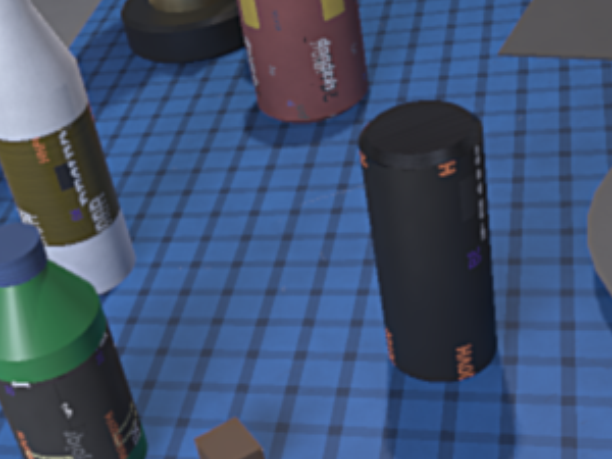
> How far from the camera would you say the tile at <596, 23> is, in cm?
approximately 81.3 cm
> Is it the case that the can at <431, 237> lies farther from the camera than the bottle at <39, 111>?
no
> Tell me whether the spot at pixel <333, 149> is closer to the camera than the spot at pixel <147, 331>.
no
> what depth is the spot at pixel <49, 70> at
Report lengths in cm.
approximately 56.9 cm
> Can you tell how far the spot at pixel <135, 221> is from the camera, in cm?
approximately 70.5 cm
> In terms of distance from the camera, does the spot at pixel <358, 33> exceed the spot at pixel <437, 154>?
yes
